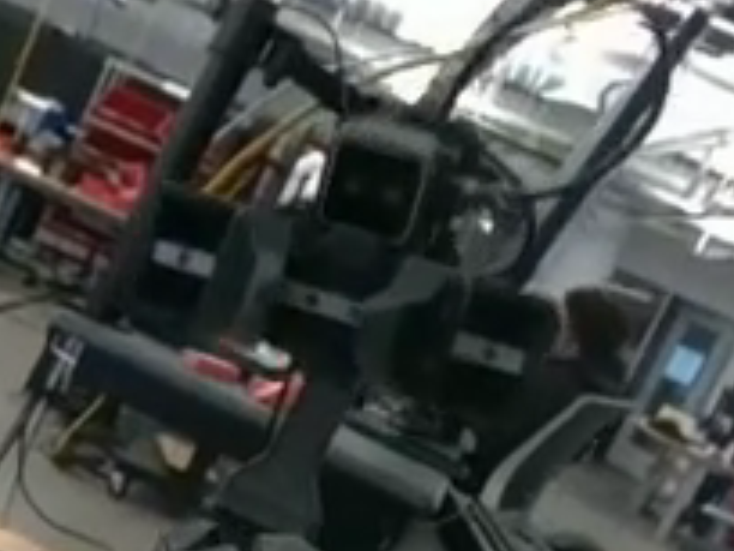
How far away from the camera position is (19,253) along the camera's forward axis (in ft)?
15.700

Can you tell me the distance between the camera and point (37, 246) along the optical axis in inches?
188.34

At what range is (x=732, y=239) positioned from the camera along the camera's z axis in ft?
16.049

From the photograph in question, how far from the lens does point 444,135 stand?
531mm

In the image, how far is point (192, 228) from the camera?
523mm

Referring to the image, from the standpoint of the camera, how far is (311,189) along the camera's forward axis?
51.4 centimetres

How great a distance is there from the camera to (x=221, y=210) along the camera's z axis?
51.7 cm

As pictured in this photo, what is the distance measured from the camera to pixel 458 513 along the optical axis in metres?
1.189

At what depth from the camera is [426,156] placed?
0.505m
